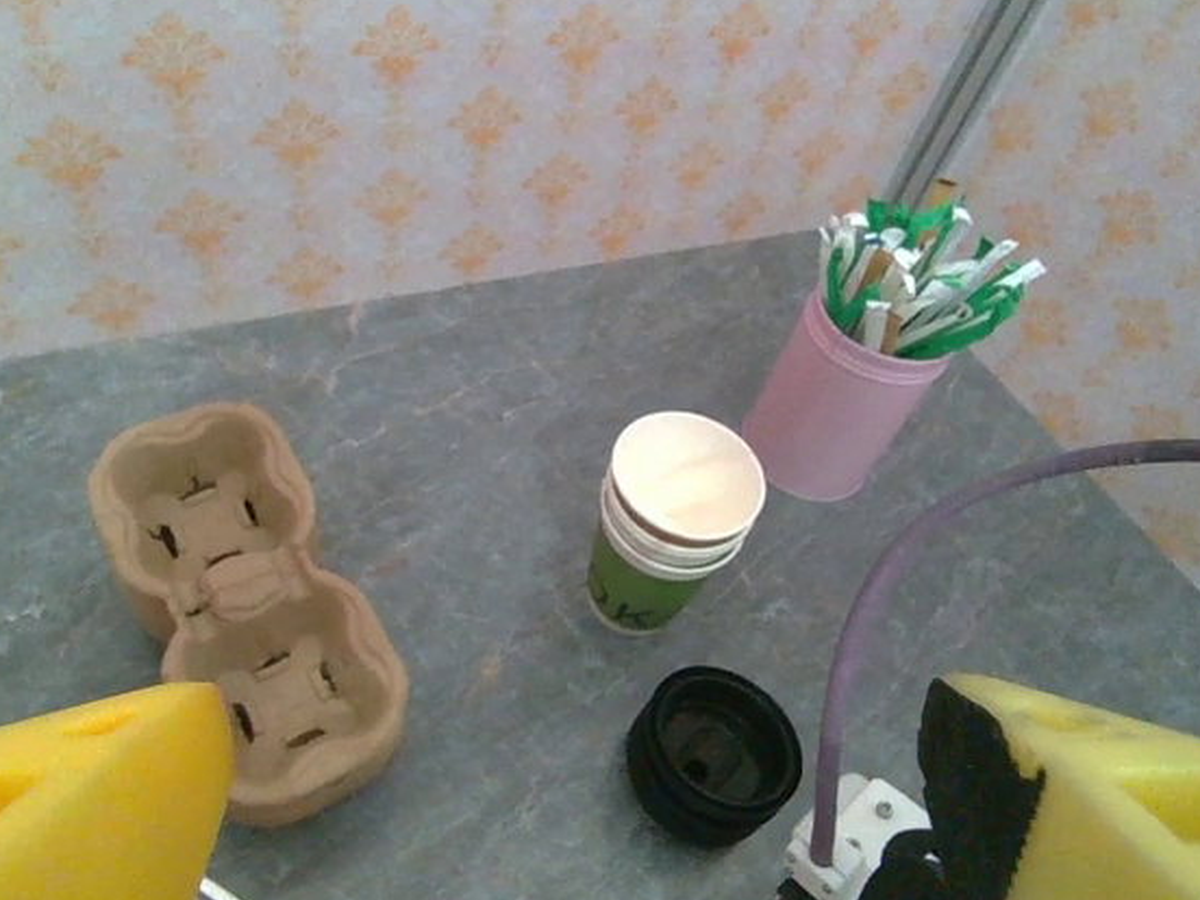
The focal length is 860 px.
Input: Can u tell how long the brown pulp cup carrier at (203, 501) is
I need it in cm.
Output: It comes to about 22.2 centimetres.
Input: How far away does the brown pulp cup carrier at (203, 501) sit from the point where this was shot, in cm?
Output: 49.2 centimetres.
